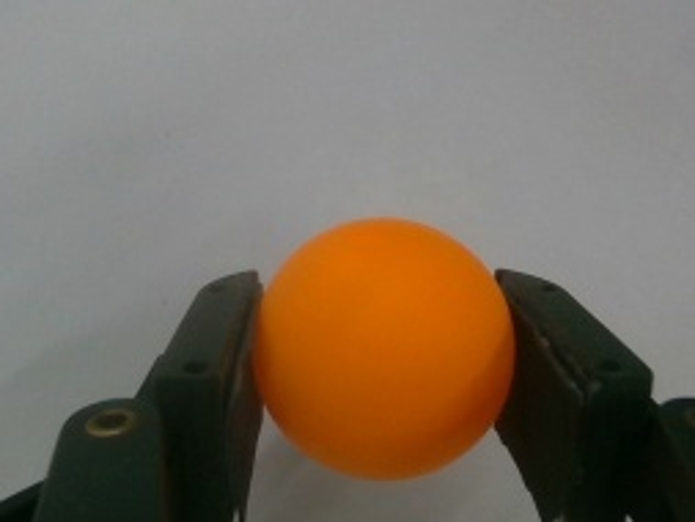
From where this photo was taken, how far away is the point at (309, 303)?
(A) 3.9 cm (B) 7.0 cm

(B) 7.0 cm

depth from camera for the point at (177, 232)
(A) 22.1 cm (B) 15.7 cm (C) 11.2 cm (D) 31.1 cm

(B) 15.7 cm

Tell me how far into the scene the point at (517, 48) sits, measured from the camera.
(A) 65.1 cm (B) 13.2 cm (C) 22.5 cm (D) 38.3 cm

(C) 22.5 cm

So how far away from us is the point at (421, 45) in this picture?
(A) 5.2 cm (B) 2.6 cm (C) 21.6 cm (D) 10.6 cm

(C) 21.6 cm

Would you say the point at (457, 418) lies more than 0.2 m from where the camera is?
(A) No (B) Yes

(A) No

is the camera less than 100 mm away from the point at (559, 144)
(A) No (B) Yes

(A) No

